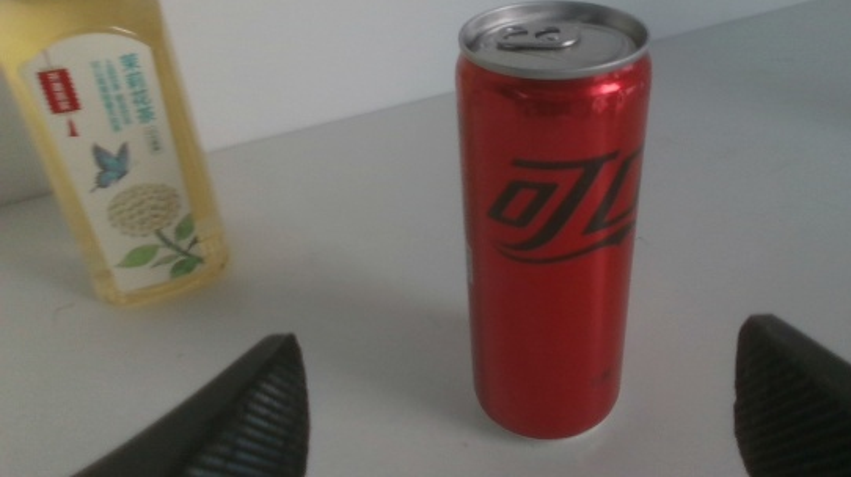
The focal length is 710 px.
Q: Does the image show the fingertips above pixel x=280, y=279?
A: no
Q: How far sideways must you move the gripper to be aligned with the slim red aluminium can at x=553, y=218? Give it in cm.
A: 1.0 right
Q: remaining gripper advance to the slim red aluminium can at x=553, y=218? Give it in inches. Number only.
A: 3.2
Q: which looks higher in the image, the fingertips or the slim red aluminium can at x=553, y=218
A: the slim red aluminium can at x=553, y=218
